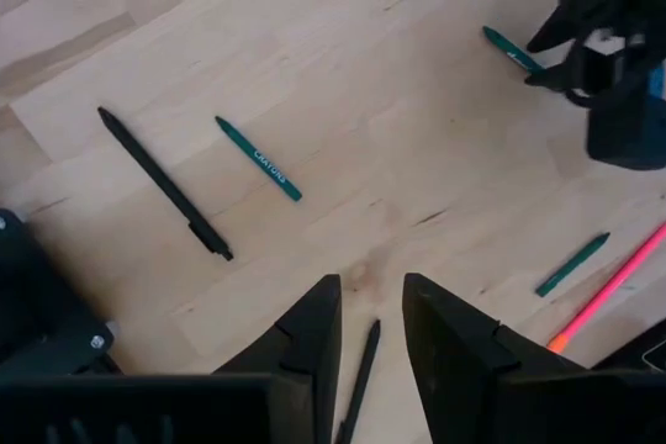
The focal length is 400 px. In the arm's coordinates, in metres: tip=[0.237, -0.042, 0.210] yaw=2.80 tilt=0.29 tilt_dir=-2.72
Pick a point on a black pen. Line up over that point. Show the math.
Black pen: at (201, 228)
Where the gripper would land: (289, 209)
Offset right in the image ≈ -0.069 m
Offset up in the image ≈ -0.014 m
Image right, in the arm's axes = (cos(yaw), sin(yaw)) = (cos(2.80), sin(2.80)) = (-0.942, 0.335)
Image up, in the arm's axes = (-sin(yaw), cos(yaw)) = (-0.335, -0.942)
Move = offset right · image right + offset up · image up = -0.069 · (-0.942, 0.335) + (-0.014) · (-0.335, -0.942) = (0.070, -0.010) m
Goal = tip + move = (0.237, -0.042) + (0.070, -0.010) = (0.307, -0.052) m
Distance to move = √(0.070² + (-0.010)²) = 0.071 m
Lined up already (within 0.02 m)? 0.071 ≥ 0.02, so no
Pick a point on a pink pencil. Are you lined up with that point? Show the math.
Pink pencil: at (654, 241)
Where the gripper would land: (289, 209)
Offset right in the image ≈ 0.353 m
Offset up in the image ≈ -0.041 m
Image right, in the arm's axes = (cos(yaw), sin(yaw)) = (cos(2.80), sin(2.80)) = (-0.942, 0.335)
Image up, in the arm's axes = (-sin(yaw), cos(yaw)) = (-0.335, -0.942)
Move = offset right · image right + offset up · image up = 0.353 · (-0.942, 0.335) + (-0.041) · (-0.335, -0.942) = (-0.319, 0.157) m
Goal = tip + move = (0.237, -0.042) + (-0.319, 0.157) = (-0.082, 0.115) m
Distance to move = √((-0.319)² + 0.157²) = 0.356 m
Lined up (within 0.02 m)? 0.356 ≥ 0.02, so no
